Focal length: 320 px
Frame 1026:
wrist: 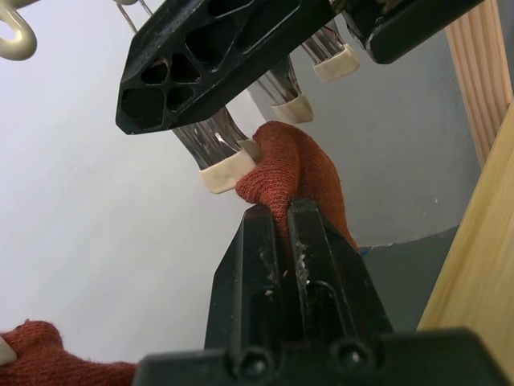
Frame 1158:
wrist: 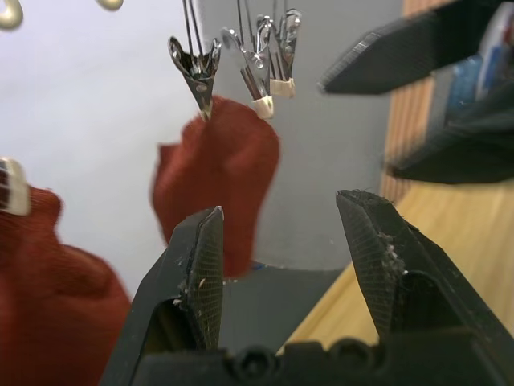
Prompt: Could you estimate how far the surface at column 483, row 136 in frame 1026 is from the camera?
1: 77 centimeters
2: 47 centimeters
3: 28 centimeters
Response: 2: 47 centimeters

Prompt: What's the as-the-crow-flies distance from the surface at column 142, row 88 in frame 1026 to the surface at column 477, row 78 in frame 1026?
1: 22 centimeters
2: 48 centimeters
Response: 2: 48 centimeters

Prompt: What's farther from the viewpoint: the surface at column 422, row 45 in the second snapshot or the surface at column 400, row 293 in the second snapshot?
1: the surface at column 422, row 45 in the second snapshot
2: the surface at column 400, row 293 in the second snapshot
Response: 1: the surface at column 422, row 45 in the second snapshot

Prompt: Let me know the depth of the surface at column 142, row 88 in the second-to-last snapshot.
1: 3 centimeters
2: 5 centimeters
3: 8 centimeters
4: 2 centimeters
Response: 3: 8 centimeters

